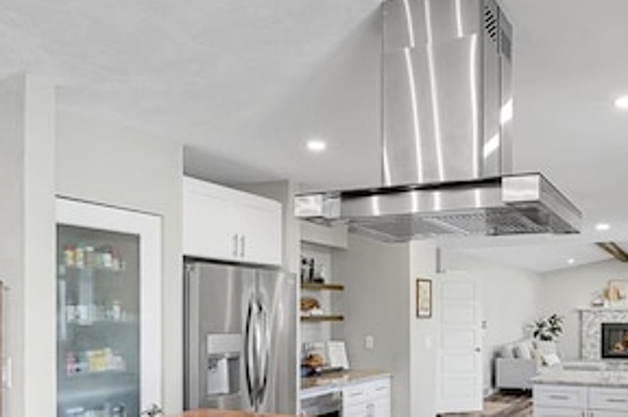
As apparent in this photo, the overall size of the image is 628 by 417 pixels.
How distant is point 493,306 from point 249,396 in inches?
277

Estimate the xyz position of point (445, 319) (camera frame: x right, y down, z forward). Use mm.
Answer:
(1924, 1608, 8487)

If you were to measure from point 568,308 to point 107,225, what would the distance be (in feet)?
35.8

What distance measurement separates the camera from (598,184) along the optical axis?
4.38 metres

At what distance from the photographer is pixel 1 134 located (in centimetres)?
301

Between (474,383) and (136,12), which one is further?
(474,383)

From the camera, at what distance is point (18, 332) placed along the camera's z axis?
112 inches

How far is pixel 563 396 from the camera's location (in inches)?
190

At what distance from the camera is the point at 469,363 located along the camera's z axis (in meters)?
8.35

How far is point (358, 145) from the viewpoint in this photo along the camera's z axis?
12.0 ft

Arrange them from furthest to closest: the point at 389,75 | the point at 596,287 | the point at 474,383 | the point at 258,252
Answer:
the point at 596,287, the point at 474,383, the point at 258,252, the point at 389,75

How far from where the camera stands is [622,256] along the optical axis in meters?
10.8

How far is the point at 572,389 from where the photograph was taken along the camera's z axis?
4798 millimetres

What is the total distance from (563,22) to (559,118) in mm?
1042

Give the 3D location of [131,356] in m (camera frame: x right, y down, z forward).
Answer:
(-0.92, 0.80, 3.41)

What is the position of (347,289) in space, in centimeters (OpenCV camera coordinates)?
(38, 85, 630)

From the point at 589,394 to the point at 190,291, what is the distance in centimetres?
334

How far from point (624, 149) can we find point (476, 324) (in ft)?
17.8

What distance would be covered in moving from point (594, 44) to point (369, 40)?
0.83 metres

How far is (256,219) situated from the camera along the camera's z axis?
175 inches

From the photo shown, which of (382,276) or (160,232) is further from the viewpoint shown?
(382,276)

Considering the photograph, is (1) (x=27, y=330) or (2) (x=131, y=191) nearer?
(1) (x=27, y=330)

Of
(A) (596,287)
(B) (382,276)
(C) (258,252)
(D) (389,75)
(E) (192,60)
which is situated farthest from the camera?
(A) (596,287)
